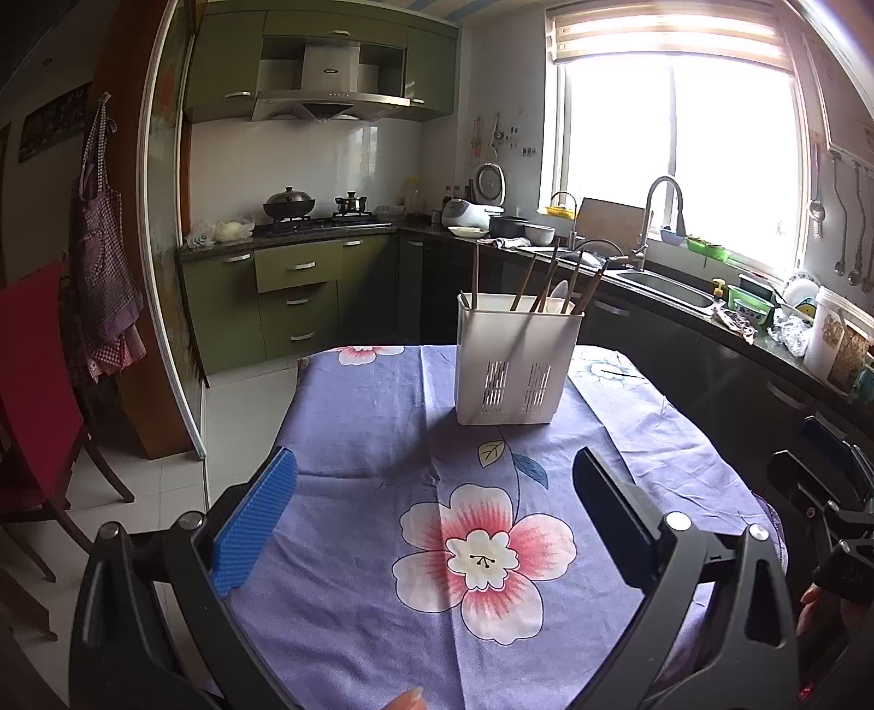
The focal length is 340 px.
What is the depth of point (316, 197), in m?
2.025
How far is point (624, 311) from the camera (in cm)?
88.7
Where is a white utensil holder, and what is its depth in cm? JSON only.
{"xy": [511, 356], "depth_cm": 37.8}
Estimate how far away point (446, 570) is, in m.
0.244
